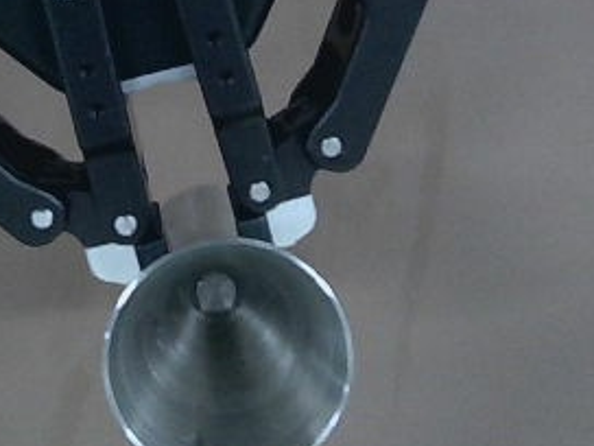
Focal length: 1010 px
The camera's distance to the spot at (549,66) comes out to 16.6 inches.
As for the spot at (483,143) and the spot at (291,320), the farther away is the spot at (483,143).
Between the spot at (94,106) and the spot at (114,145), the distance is 0.4 inches.
